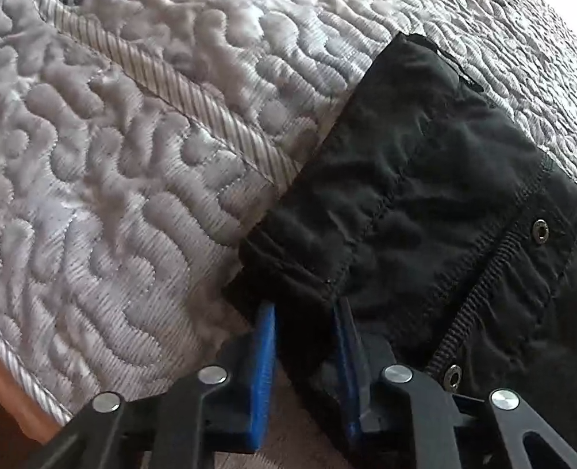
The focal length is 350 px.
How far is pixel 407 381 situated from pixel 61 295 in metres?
0.132

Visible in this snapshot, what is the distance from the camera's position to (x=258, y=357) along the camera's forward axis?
0.274 ft

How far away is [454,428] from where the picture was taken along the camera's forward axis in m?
0.058

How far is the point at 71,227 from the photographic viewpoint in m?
0.134

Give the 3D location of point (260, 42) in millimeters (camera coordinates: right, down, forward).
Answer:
(-16, -101, 167)

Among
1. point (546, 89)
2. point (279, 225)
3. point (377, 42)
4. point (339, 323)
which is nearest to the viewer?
point (339, 323)

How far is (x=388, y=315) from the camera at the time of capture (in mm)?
124

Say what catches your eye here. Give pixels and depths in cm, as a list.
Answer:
- grey quilted bedspread (103, 125): 14.9 cm

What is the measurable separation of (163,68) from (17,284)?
0.126 metres

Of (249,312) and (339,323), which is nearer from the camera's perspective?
(339,323)

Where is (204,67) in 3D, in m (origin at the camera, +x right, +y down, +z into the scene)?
(-0.044, -0.084, 0.161)

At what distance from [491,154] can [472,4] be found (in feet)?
0.787

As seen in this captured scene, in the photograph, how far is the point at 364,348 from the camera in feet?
0.286

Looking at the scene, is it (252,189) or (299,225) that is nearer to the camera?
(299,225)

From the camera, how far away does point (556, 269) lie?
0.446 ft

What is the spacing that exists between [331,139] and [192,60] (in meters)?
0.089

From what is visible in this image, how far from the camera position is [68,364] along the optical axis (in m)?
0.118

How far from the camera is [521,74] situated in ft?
0.795
